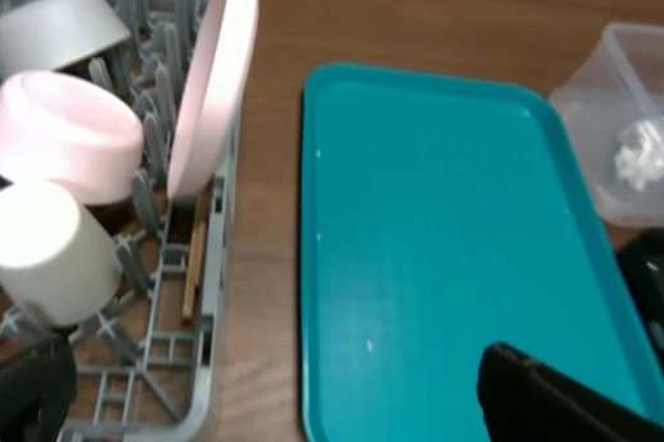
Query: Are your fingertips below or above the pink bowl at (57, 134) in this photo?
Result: below
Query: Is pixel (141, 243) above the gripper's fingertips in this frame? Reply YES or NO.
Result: YES
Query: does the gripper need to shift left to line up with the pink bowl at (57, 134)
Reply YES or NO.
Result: YES
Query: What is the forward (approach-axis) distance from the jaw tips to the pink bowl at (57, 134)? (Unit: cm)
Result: 18.8 cm
